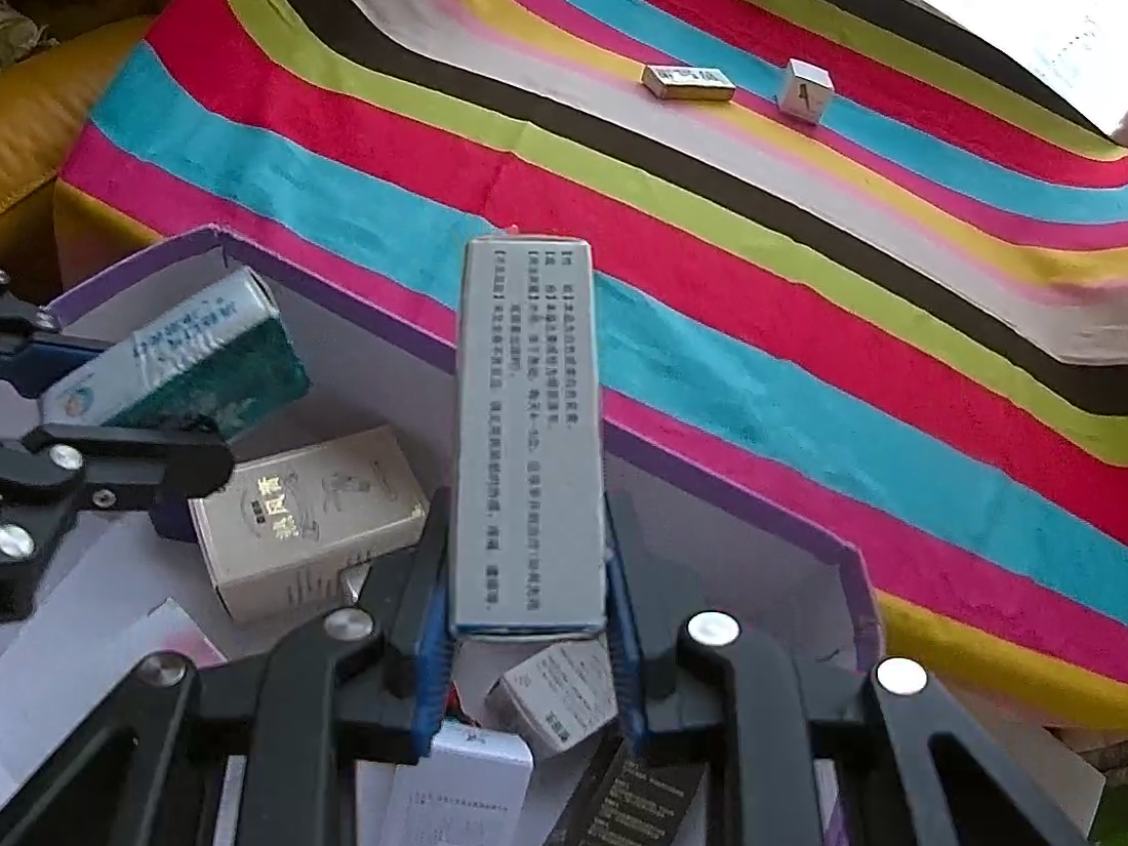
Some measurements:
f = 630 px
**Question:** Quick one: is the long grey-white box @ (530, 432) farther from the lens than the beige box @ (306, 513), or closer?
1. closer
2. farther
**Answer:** 1.

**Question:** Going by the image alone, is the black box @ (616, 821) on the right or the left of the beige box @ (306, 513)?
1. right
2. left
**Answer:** 1.

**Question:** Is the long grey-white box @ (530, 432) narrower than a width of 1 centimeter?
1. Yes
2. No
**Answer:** 2.

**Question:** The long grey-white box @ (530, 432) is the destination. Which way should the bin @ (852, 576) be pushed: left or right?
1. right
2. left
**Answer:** 2.

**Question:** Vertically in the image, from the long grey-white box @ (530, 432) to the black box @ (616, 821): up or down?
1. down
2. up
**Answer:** 1.

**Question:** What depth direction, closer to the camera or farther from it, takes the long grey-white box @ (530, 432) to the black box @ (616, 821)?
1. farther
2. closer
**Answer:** 1.

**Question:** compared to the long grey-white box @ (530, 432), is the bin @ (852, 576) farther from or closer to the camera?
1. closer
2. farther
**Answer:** 2.

